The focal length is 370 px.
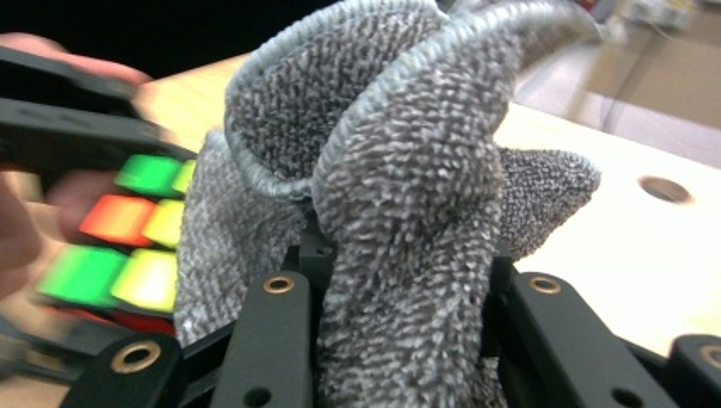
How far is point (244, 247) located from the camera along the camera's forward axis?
0.10 metres

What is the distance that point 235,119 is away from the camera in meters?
0.09

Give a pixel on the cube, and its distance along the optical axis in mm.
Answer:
(128, 247), 133 mm

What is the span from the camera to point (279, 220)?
0.10 meters

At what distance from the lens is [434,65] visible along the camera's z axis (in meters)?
0.08

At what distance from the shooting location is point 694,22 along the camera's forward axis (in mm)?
1128

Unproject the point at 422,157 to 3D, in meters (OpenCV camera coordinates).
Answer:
(0.012, -0.009, 0.072)

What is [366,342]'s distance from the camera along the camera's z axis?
0.221 ft

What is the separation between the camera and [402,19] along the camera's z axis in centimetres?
8.8

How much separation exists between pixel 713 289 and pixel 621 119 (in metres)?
1.42

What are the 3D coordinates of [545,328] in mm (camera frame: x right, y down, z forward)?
(30, 20, 60)

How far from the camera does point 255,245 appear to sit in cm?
10.1

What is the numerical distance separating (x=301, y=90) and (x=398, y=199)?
40 mm

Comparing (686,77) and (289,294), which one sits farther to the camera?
(686,77)

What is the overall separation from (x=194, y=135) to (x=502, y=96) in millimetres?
368

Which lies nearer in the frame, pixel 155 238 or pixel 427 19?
pixel 427 19

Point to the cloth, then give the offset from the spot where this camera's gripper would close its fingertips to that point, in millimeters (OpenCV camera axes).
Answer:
[400,196], offset (-1, -8, -41)

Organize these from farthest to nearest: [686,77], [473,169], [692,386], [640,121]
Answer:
1. [640,121]
2. [686,77]
3. [473,169]
4. [692,386]

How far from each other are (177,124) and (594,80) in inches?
58.69
